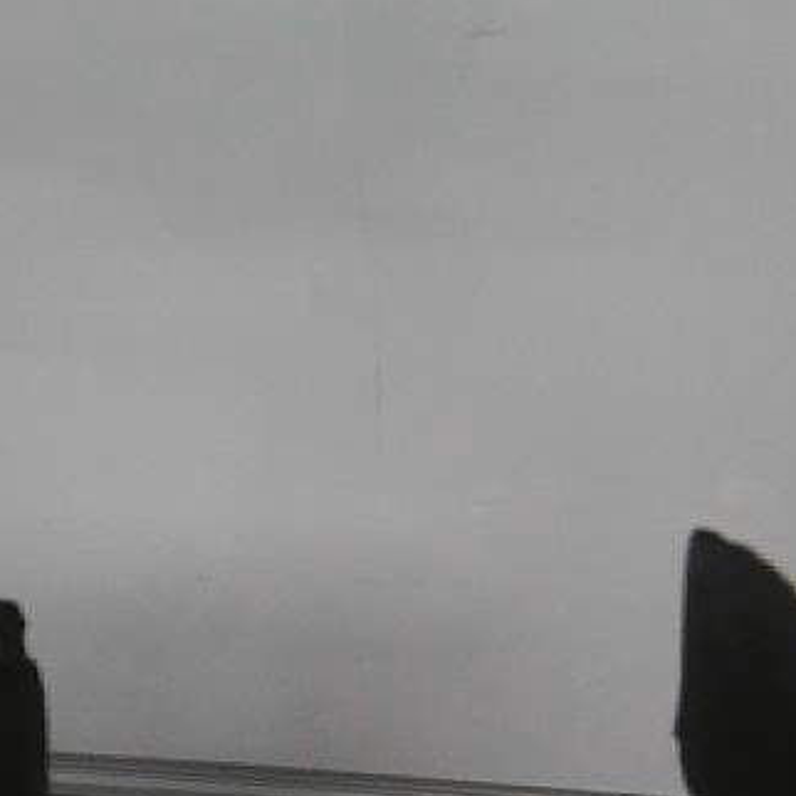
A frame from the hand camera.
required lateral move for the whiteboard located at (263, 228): Left
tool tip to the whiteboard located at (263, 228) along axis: 21 cm
